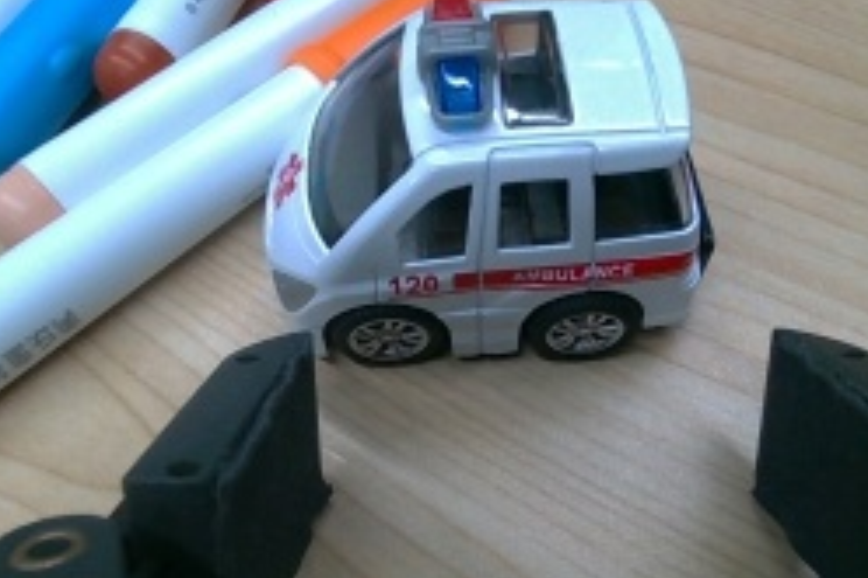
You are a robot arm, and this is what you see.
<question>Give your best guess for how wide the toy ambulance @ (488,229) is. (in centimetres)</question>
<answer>Maybe 5.8 cm.</answer>
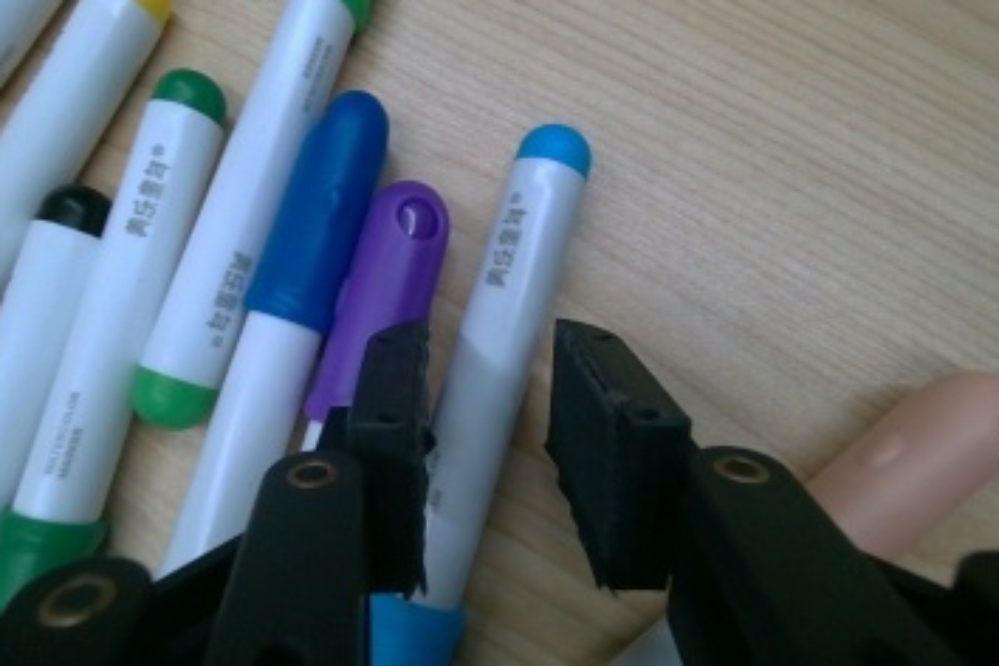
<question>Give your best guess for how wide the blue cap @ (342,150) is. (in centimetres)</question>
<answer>Maybe 1.5 cm.</answer>
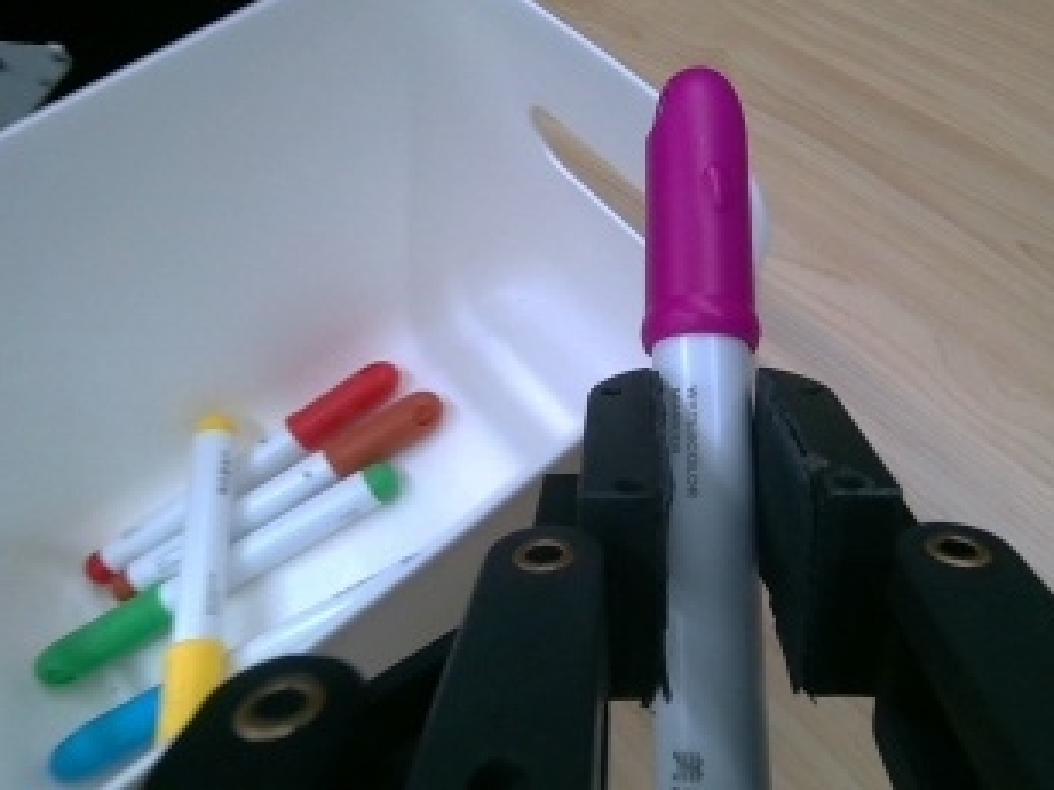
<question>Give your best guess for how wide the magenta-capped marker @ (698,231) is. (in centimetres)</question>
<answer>Maybe 1.6 cm.</answer>
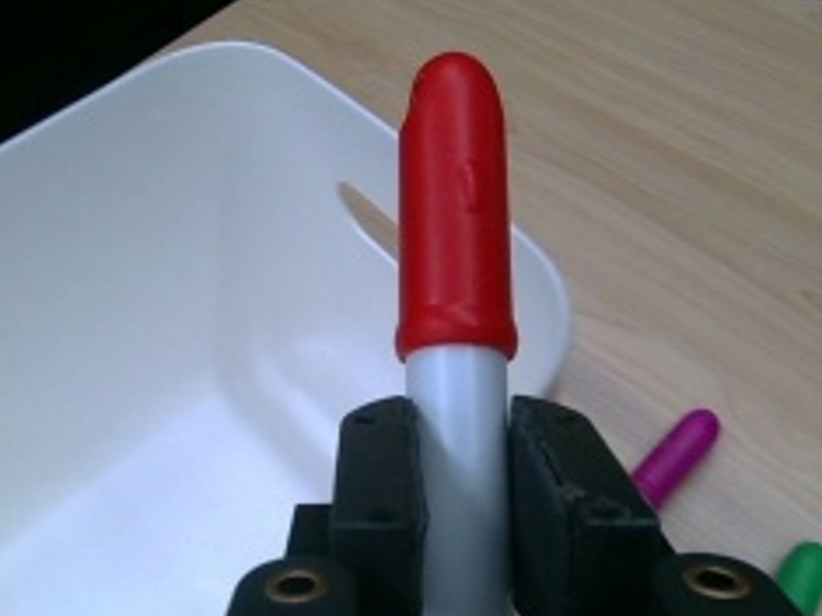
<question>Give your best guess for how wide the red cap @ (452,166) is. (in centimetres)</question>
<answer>Maybe 1.6 cm.</answer>
